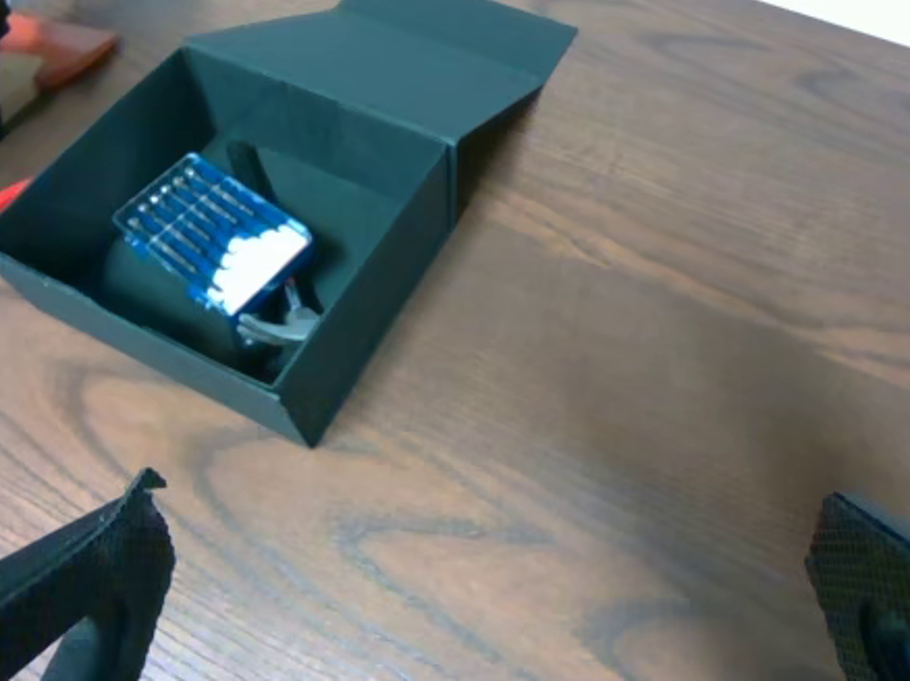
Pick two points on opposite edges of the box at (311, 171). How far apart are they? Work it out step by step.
Actual size ≈ 21.6 cm
Edges: (153, 72), (438, 251)
Size in pixels = √((438 - 153)² + (251 - 72)²) = 337 px
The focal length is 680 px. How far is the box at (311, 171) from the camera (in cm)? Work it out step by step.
Depth = focal length · actual size / size in pixels = 680 · 21.6 / 337 = 43.6 cm
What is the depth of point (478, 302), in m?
0.437
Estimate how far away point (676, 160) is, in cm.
50.8
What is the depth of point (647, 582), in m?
0.353
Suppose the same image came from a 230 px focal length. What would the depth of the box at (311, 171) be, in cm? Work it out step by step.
Depth = focal length · actual size / size in pixels = 230 · 21.6 / 337 = 14.7 cm
